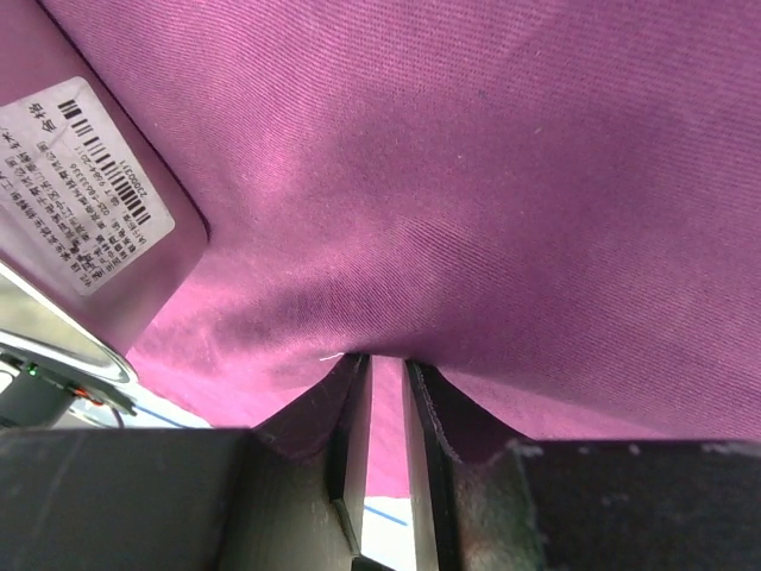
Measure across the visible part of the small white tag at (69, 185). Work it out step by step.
Physical span ≈ 3.0 cm
Edges: (16, 219), (129, 148)
Span in the image = √((129 − 16)² + (219 − 148)²) = 133 px
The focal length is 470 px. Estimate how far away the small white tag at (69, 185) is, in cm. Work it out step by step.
Depth = focal length × physical span ÷ span in the image = 470 × 3.0 ÷ 133 = 10.6 cm
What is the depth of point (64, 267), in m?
0.106
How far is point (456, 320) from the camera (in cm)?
11.6
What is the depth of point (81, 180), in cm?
10.7
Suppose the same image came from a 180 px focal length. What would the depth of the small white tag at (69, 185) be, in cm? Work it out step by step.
Depth = focal length × physical span ÷ span in the image = 180 × 3.0 ÷ 133 = 4.1 cm
